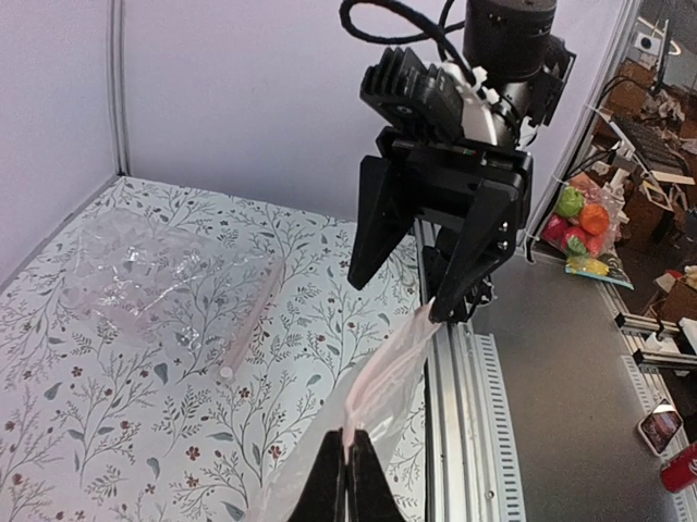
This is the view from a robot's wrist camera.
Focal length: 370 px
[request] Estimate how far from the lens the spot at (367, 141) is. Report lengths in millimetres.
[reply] 747 mm
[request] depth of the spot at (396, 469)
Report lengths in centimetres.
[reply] 39.6 cm
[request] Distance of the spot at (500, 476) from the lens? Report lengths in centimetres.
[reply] 39.8 cm
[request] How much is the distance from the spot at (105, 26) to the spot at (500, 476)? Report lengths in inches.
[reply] 42.2 in
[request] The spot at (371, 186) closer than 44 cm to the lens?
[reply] Yep
